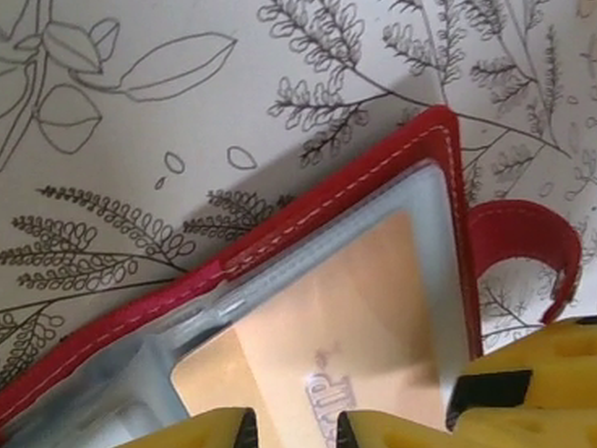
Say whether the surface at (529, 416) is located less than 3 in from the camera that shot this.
No.
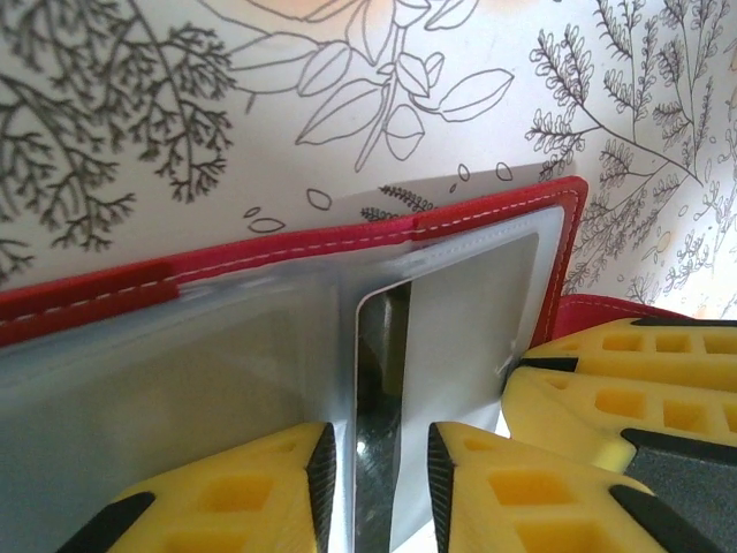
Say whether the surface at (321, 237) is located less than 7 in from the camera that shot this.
Yes.
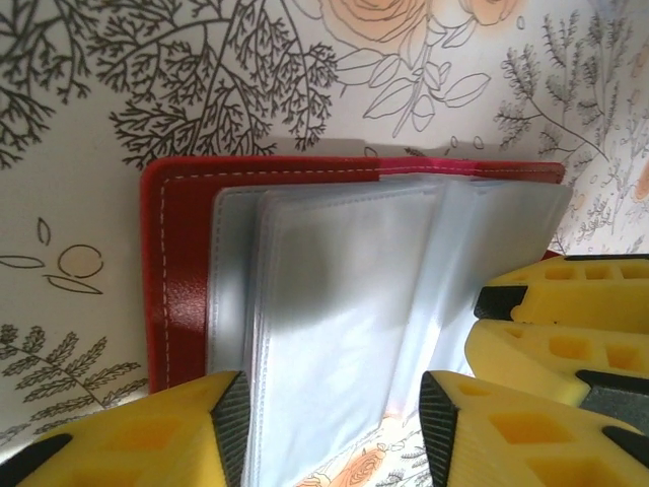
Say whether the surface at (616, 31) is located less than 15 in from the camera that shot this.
Yes.
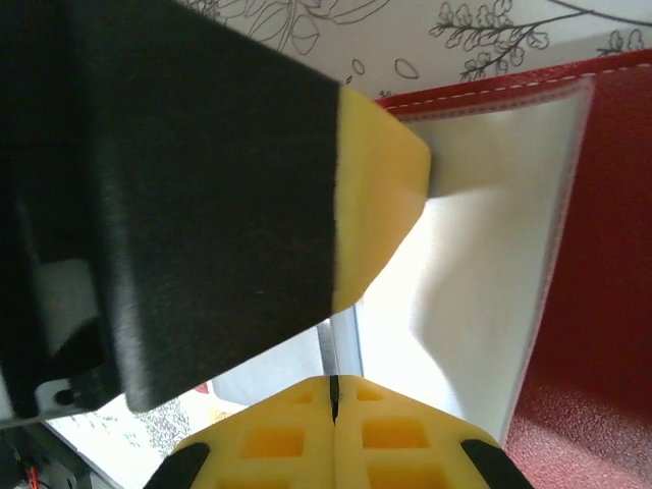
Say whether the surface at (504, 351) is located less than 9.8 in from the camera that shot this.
Yes.
